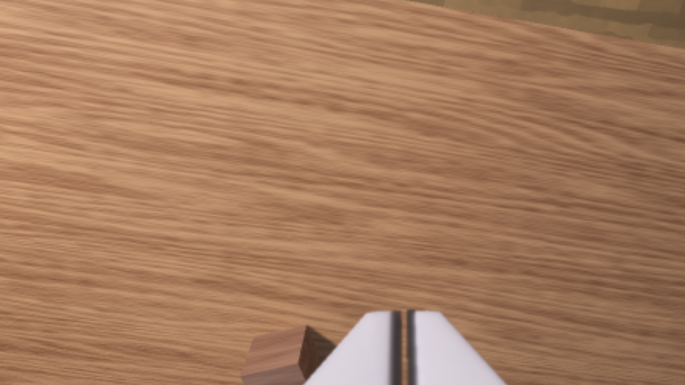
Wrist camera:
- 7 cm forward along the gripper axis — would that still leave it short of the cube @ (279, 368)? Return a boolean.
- True
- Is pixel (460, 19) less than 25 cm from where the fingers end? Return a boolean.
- True
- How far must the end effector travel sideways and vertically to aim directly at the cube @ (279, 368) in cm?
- 6.5 cm left, then 15.3 cm down
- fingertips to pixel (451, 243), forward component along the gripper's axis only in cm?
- Approximately 19.4 cm
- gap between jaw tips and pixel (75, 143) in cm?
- Approximately 25.6 cm
